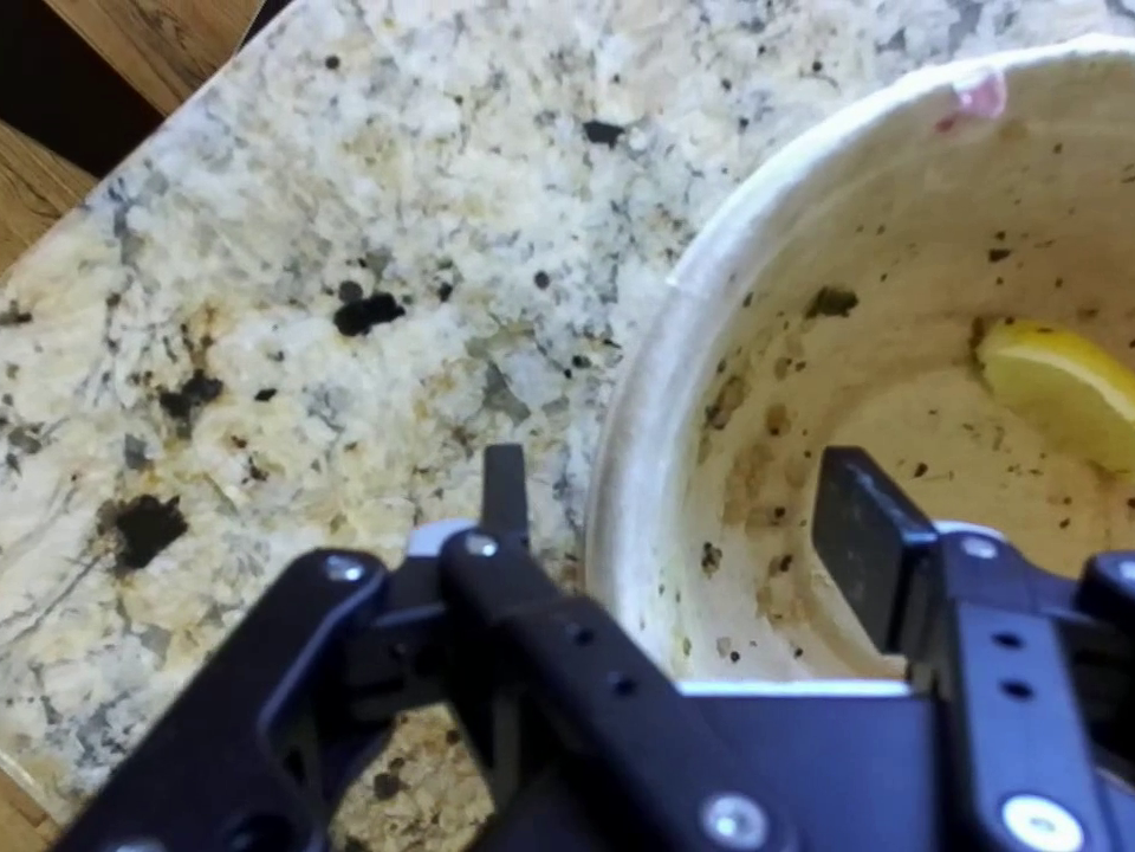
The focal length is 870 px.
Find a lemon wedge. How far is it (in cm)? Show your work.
Location: (1082, 397)
Edge pixels: (1050, 443), (1112, 356)
Span in the image = sqrt((1112 - 1050)**2 + (443 - 356)**2) = 107 px
True span ~ 2.7 cm
Distance from the camera = focal length * true span / span in the image = 870 * 2.7 / 107 = 22.0 cm
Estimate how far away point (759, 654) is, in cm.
21.8
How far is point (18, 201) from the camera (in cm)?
110.0
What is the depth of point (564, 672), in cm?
8.9
